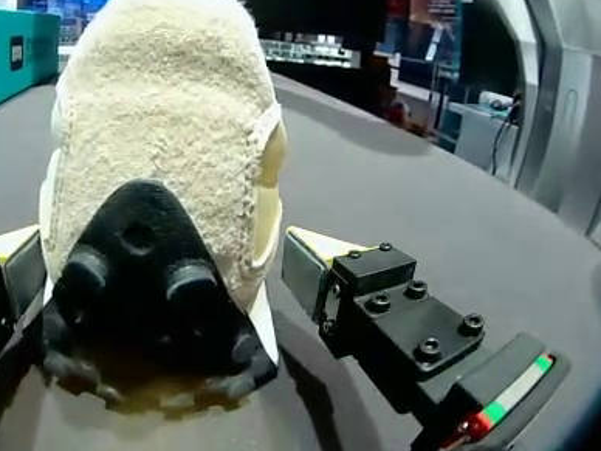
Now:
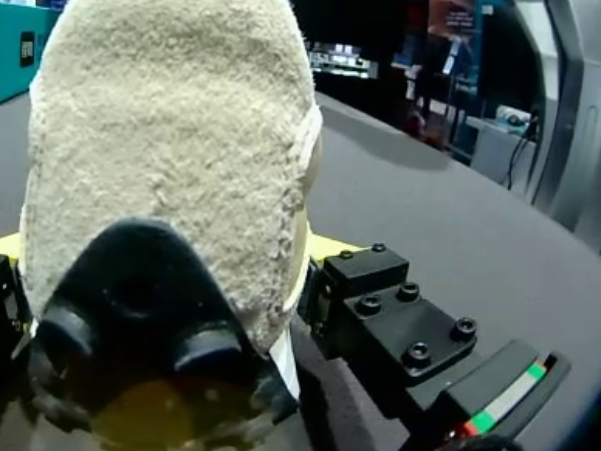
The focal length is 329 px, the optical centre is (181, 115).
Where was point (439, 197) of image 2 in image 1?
[420, 181]
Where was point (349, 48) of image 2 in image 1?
[331, 38]
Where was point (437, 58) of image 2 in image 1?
[420, 45]
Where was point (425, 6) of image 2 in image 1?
out of view
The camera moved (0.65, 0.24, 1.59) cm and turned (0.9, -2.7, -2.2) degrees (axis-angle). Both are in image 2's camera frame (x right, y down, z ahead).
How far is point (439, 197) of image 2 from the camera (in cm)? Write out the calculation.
In image 1: (420, 181)
Lens distortion: too large to triangulate
Depth ~ 21.7 cm
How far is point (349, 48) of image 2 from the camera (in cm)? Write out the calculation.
In image 1: (331, 38)
Lens distortion: too large to triangulate
Depth ~ 262.3 cm
